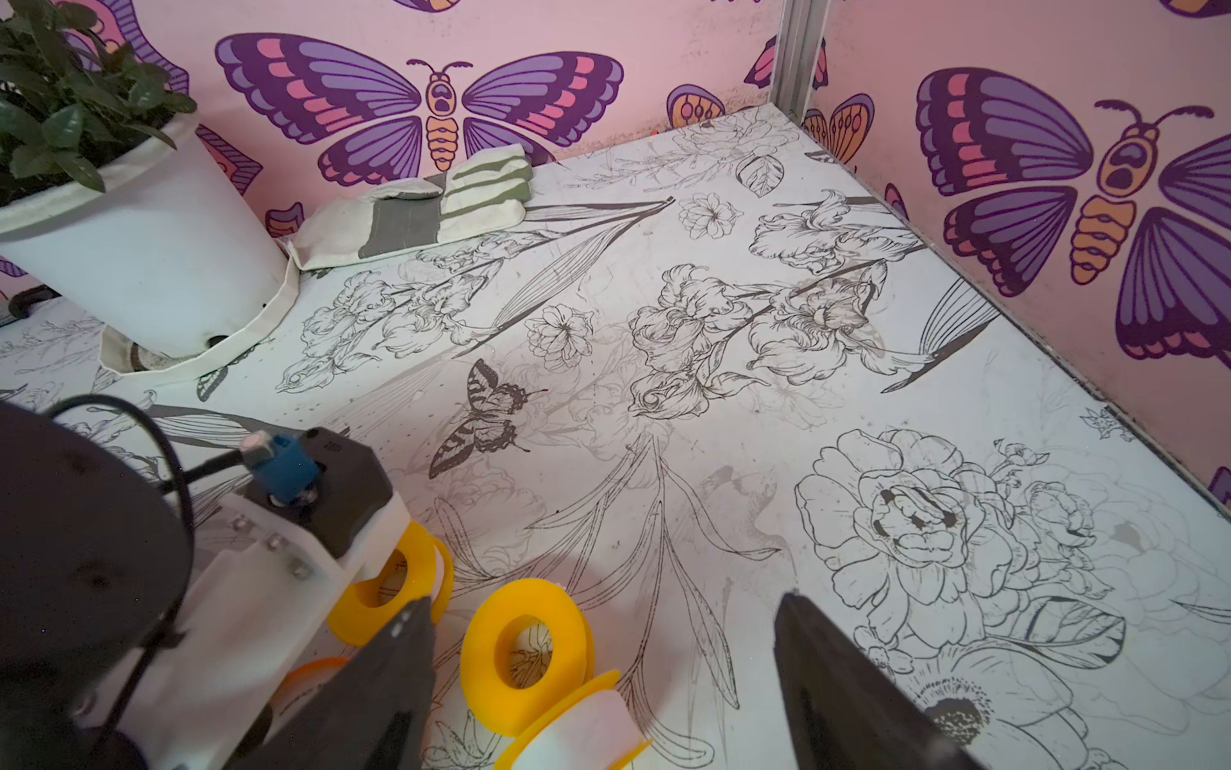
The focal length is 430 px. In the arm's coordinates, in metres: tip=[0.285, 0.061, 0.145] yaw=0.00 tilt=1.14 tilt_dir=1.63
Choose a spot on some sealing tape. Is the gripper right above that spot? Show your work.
Sealing tape: pixel (587, 733)
Where the gripper would land: (648, 691)
Gap right in the image ≈ -0.019 m
Gap up in the image ≈ -0.015 m
Image right, in the arm's axes = (cos(yaw), sin(yaw)) = (cos(0.00), sin(0.00)) = (1.000, 0.000)
Image up, in the arm's axes = (-sin(yaw), cos(yaw)) = (0.000, 1.000)
Move = gap right × image right + gap up × image up = -0.019 × (1.000, 0.000) + (-0.015) × (0.000, 1.000) = (-0.019, -0.015) m
Target = tip + move = (0.285, 0.061) + (-0.019, -0.015) = (0.266, 0.046) m
Distance to move = √((-0.019)² + (-0.015)²) = 0.024 m
Lined up (within 0.02 m)? 0.024 ≥ 0.02, so no
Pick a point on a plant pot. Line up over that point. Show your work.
Plant pot: pixel (160, 252)
Where the gripper would land: (648, 691)
Gap right in the image ≈ -0.333 m
Gap up in the image ≈ 0.240 m
Image right, in the arm's axes = (cos(yaw), sin(yaw)) = (cos(0.00), sin(0.00)) = (1.000, 0.000)
Image up, in the arm's axes = (-sin(yaw), cos(yaw)) = (0.000, 1.000)
Move = gap right × image right + gap up × image up = -0.333 × (1.000, 0.000) + 0.240 × (0.000, 1.000) = (-0.333, 0.240) m
Target = tip + move = (0.285, 0.061) + (-0.333, 0.240) = (-0.048, 0.301) m
Distance to move = √((-0.333)² + 0.240²) = 0.410 m
Lined up to begin with (within 0.02 m)? 0.410 ≥ 0.02, so no
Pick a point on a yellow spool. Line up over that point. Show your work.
Yellow spool: pixel (506, 707)
Where the gripper would land: (648, 691)
Gap right in the image ≈ -0.059 m
Gap up in the image ≈ -0.007 m
Image right, in the arm's axes = (cos(yaw), sin(yaw)) = (cos(0.00), sin(0.00)) = (1.000, 0.000)
Image up, in the arm's axes = (-sin(yaw), cos(yaw)) = (0.000, 1.000)
Move = gap right × image right + gap up × image up = -0.059 × (1.000, 0.000) + (-0.007) × (0.000, 1.000) = (-0.059, -0.007) m
Target = tip + move = (0.285, 0.061) + (-0.059, -0.007) = (0.226, 0.054) m
Distance to move = √((-0.059)² + (-0.007)²) = 0.059 m
Lined up to begin with (within 0.02 m)? 0.059 ≥ 0.02, so no
